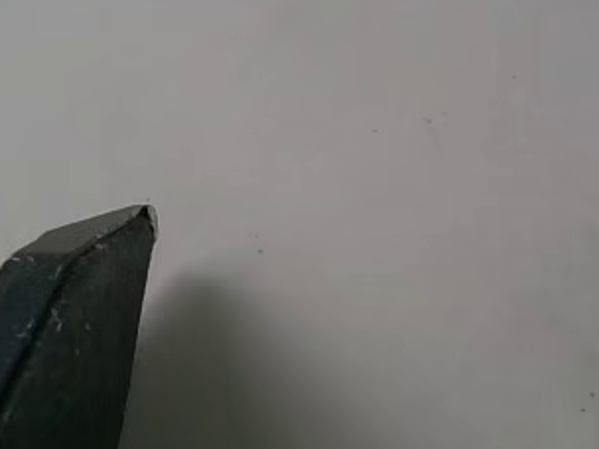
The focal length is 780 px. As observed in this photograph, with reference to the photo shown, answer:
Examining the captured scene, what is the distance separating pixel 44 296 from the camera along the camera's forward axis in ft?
0.237

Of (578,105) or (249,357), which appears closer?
(249,357)

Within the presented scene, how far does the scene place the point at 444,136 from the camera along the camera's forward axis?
130 millimetres

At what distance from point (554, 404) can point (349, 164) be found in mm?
48

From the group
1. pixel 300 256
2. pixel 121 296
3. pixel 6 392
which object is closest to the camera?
pixel 6 392

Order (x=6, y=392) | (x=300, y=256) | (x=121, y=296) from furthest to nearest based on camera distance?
(x=300, y=256)
(x=121, y=296)
(x=6, y=392)

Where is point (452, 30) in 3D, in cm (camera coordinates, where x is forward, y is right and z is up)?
(14.7, 3.0, 3.8)

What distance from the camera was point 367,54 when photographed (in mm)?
141

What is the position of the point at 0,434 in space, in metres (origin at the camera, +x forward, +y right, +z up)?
(0.063, -0.023, -0.016)

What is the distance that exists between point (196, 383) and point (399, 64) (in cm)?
7.1

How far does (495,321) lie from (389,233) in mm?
21

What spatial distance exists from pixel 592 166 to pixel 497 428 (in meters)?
0.052

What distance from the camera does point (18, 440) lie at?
6.5 centimetres

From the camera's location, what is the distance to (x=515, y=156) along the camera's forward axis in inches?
5.03

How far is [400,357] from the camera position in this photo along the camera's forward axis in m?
0.104

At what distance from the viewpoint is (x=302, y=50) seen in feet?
0.461

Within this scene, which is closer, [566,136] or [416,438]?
[416,438]

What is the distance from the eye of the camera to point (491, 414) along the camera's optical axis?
10.0 cm

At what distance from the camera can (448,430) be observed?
9.8cm

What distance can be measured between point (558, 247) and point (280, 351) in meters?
0.046

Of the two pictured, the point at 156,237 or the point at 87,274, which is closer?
the point at 87,274

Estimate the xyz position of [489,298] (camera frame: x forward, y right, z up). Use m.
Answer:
(0.110, 0.027, -0.011)

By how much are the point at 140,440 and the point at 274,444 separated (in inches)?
0.63
